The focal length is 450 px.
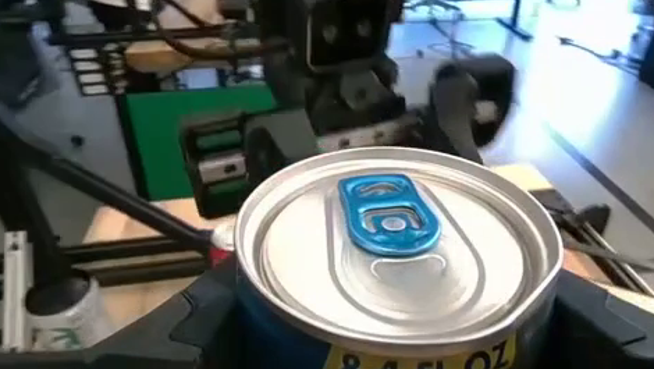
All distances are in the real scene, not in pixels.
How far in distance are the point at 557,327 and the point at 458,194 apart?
0.090 ft

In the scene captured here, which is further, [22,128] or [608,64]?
[608,64]

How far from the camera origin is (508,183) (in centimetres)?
8.1

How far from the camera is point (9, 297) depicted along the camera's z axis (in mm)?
529

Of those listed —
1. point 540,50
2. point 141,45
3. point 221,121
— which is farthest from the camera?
point 540,50

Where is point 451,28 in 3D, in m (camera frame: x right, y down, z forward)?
(1.119, -1.398, 3.995)

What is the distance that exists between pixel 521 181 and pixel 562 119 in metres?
2.219

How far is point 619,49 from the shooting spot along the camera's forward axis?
10.979ft

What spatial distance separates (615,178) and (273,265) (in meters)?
2.501

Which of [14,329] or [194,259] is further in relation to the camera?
[194,259]

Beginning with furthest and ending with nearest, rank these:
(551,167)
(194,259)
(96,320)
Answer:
(551,167), (194,259), (96,320)

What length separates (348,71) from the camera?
23.8cm

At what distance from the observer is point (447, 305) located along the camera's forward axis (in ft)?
0.200

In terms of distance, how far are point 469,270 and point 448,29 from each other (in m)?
4.284

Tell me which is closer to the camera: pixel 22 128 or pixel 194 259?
pixel 22 128

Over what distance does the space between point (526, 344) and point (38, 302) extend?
0.442 metres

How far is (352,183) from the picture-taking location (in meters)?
0.083

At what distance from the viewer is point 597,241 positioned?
2.016 feet

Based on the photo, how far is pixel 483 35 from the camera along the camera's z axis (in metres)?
3.882

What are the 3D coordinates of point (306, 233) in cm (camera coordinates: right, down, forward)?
(-0.3, 0.8, 7.5)

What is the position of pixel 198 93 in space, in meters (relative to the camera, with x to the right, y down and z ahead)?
(-0.411, -0.290, 1.467)

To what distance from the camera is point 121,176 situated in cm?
229.8

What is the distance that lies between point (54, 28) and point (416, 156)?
171.9cm
